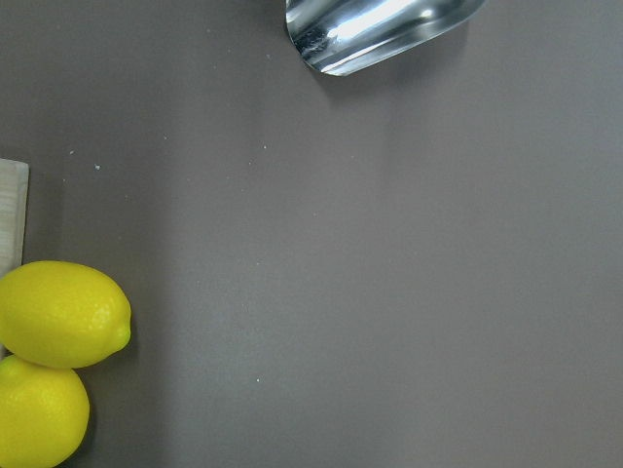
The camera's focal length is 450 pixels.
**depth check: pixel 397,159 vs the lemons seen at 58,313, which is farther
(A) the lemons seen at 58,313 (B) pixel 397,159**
(B) pixel 397,159

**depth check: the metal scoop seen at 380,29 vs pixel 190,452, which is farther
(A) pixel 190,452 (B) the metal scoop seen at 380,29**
(A) pixel 190,452

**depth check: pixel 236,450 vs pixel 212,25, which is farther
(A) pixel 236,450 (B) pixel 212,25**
(A) pixel 236,450

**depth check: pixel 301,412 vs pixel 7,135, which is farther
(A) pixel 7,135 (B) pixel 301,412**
(B) pixel 301,412

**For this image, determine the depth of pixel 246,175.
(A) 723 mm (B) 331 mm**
(B) 331 mm

